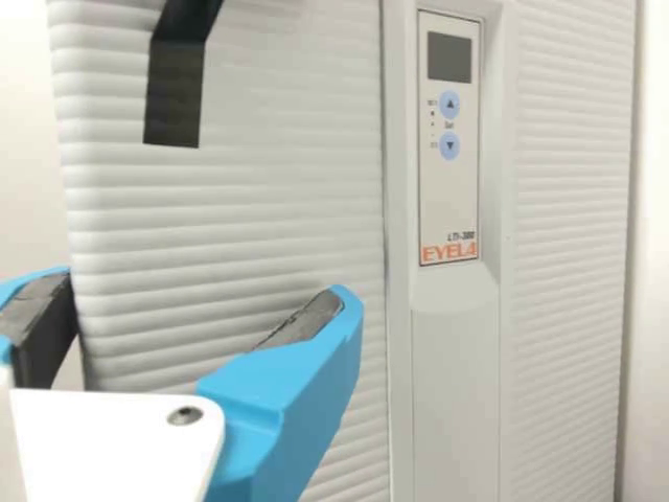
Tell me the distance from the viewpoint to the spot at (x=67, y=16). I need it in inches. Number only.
3.9

